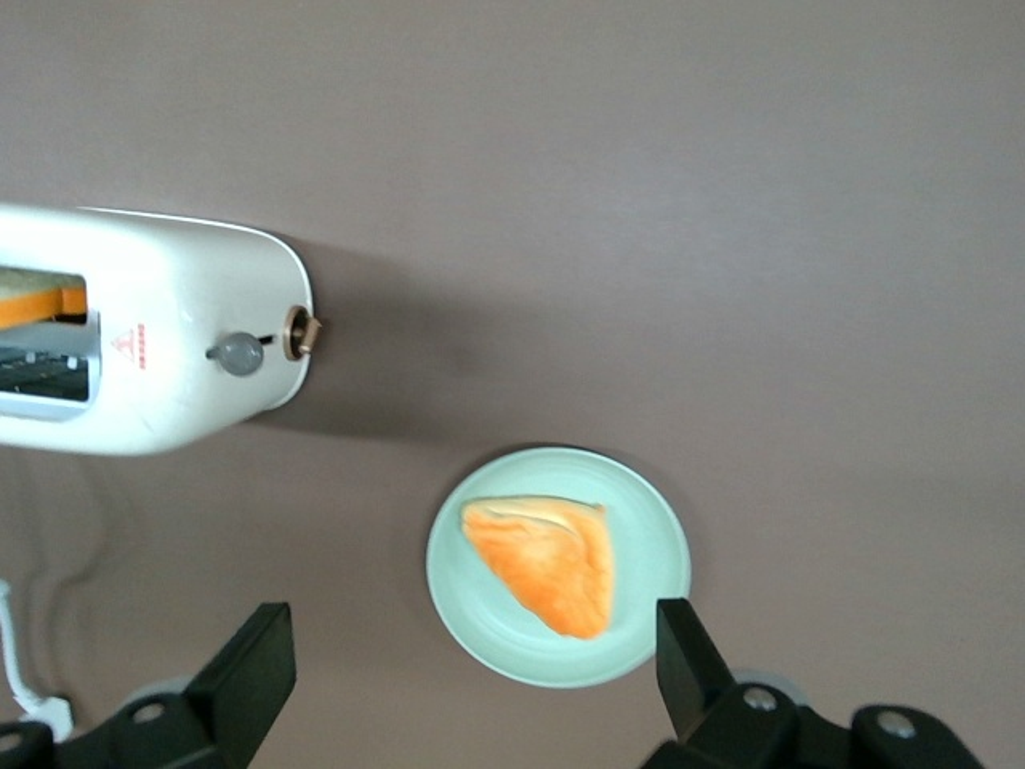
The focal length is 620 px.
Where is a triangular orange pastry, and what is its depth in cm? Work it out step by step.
Location: (546, 545)
Edges: (490, 567), (612, 567)
Size in pixels = 612 - 490 = 122 px
True size: about 9.2 cm
Depth = focal length * true size / size in pixels = 620 * 9.2 / 122 = 46.8 cm
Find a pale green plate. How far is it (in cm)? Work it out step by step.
Location: (503, 633)
Edges: (493, 669), (617, 464)
Size in pixels = sqrt((617 - 493)^2 + (669 - 464)^2) = 240 px
True size: about 19.6 cm
Depth = focal length * true size / size in pixels = 620 * 19.6 / 240 = 50.6 cm
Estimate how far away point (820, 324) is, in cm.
44.8
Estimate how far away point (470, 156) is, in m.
0.442
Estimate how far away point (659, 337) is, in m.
0.457
